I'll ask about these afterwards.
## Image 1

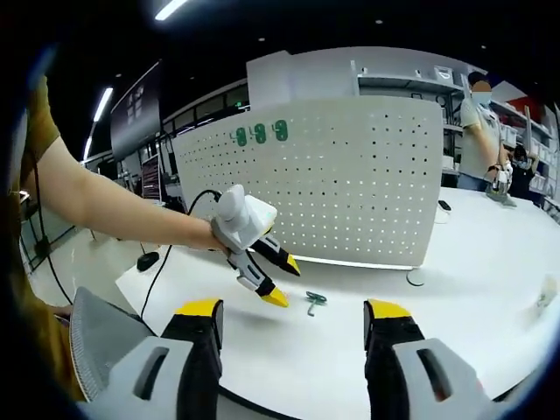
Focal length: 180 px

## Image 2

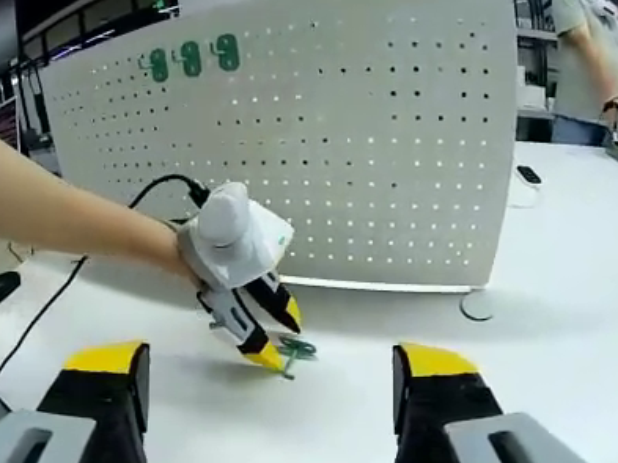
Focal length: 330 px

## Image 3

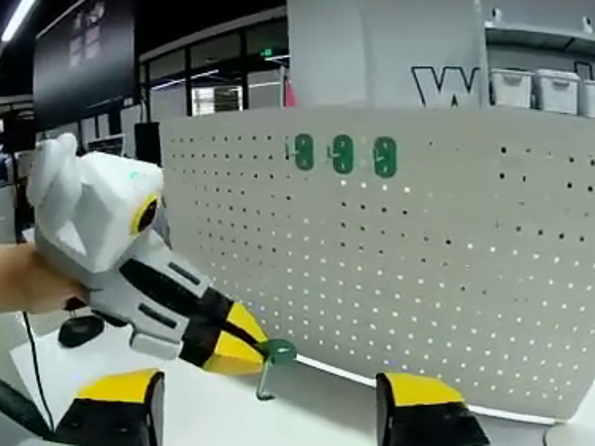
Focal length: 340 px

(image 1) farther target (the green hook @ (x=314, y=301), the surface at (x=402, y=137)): green hook @ (x=314, y=301)
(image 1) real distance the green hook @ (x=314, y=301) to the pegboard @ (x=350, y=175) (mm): 251
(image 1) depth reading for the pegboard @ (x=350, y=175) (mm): 337
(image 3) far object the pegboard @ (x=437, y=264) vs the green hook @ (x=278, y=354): pegboard
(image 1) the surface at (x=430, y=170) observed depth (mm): 268
